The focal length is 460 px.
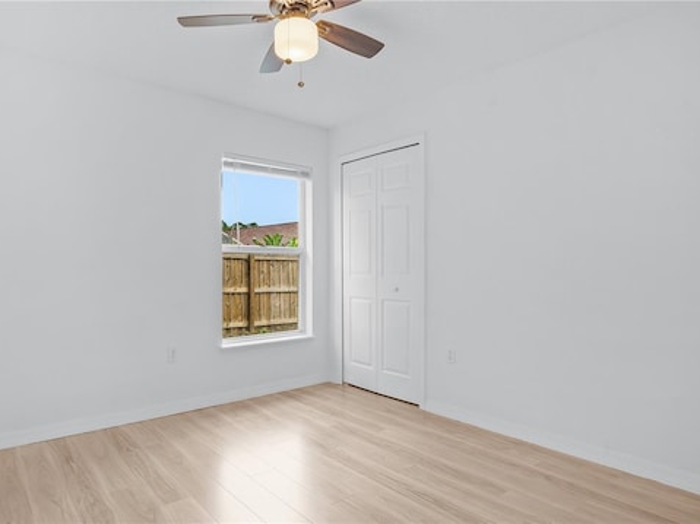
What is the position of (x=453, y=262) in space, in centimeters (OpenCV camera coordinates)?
(78, 0, 364)

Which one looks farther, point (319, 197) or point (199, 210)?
point (319, 197)

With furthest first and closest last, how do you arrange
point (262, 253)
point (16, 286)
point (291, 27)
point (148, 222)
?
point (262, 253), point (148, 222), point (16, 286), point (291, 27)

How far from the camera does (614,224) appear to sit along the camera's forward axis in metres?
2.85

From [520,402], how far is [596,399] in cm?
48

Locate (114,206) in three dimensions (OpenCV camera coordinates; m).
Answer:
(-1.70, -0.40, 3.20)

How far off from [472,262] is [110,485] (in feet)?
8.97

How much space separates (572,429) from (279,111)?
328 cm

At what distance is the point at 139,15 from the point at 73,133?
3.41ft

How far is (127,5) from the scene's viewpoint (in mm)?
2366

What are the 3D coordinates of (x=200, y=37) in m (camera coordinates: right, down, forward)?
(-0.91, -1.37, 2.74)

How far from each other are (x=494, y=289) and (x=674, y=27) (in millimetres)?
1778

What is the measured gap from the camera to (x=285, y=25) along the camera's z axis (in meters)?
2.14

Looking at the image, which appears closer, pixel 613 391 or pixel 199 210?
pixel 613 391

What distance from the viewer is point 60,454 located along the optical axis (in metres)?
2.66

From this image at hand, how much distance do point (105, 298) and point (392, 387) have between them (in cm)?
245

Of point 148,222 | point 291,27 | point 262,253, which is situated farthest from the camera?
point 262,253

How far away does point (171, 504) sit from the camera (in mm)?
2170

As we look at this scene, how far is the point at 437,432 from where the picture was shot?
3.29 m

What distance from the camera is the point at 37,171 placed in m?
2.86

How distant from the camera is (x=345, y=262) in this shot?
4536 millimetres

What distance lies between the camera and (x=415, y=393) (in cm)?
391
